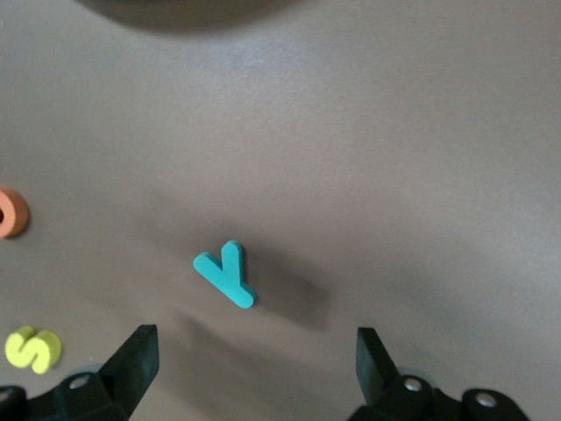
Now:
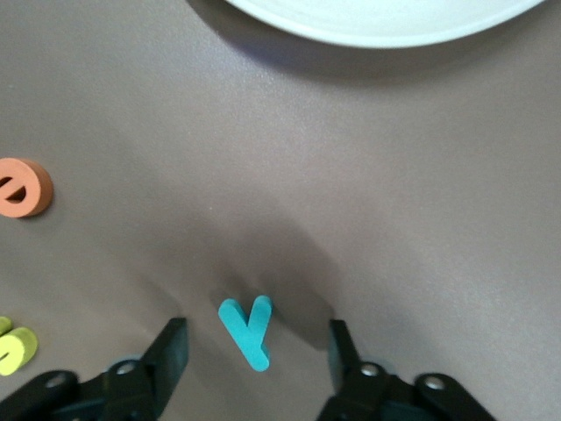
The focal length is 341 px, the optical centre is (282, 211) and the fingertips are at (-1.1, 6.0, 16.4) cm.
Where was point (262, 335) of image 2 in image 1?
[238, 274]
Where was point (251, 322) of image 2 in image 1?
[224, 265]
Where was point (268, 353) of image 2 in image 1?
[249, 288]
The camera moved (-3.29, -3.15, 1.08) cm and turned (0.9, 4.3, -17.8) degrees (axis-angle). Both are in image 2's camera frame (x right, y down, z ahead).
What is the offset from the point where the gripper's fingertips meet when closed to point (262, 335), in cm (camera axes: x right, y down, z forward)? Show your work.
Same point in image 1: (238, 274)
Lens distortion: small
Corrected for the turn = (238, 274) rotated by (-0.9, -4.3, 17.8) degrees = (194, 260)
Parallax in y = 260 - 335 = -75 px
Pixels from centre = 260 - 211 = 49 px
Depth = (focal length × move down - pixels from centre × move ahead) / parallax = (341 × (-3.15) - 49 × 1.08) / (-75) = (-1074.15 - 52.92) / (-75) = -1127.07 / (-75) = 15.0 cm
Right of the camera = (x - centre x) × depth / focal length = (262 - 282) × 15.0 / 341 = -0.9 cm
Down from the camera = (y - centre y) × depth / focal length = (335 - 211) × 15.0 / 341 = 5.5 cm
Offset = (right, down, depth) - fingertips = (-0.9, 5.5, 15.0) - (-1.1, 6.0, 16.4) = (0.2, -0.5, -1.4) cm
Between the fingers? yes
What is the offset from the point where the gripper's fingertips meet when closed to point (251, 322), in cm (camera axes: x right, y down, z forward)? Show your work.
Same point in image 1: (224, 265)
Lens distortion: small
Corrected for the turn = (224, 265) rotated by (-0.9, -4.3, 17.8) degrees = (183, 247)
Parallax in y = 247 - 322 = -75 px
Pixels from centre = 247 - 211 = 36 px
Depth = (focal length × move down - pixels from centre × move ahead) / parallax = (341 × (-3.15) - 36 × 1.08) / (-75) = (-1074.15 - 38.88) / (-75) = -1113.03 / (-75) = 14.8 cm
Right of the camera = (x - centre x) × depth / focal length = (251 - 282) × 14.8 / 341 = -1.3 cm
Down from the camera = (y - centre y) × depth / focal length = (322 - 211) × 14.8 / 341 = 4.8 cm
Offset = (right, down, depth) - fingertips = (-1.3, 4.8, 14.8) - (-1.1, 6.0, 16.4) = (-0.2, -1.2, -1.6) cm
Between the fingers? maybe
